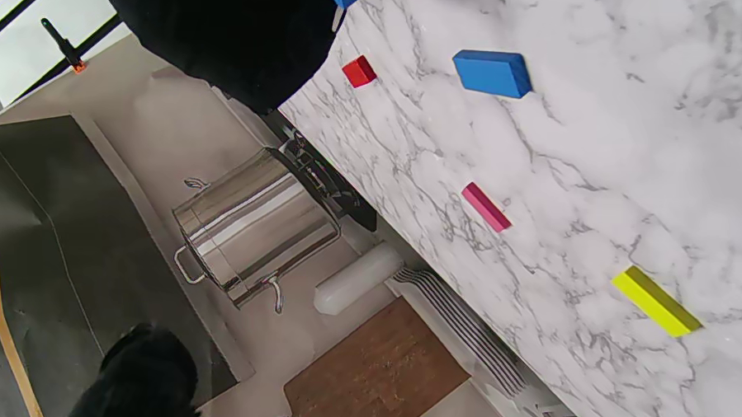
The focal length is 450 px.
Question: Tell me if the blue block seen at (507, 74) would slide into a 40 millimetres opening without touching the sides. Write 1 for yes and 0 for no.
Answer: 1

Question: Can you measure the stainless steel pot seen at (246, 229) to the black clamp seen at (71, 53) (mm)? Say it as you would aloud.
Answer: five hundred ninety-one millimetres

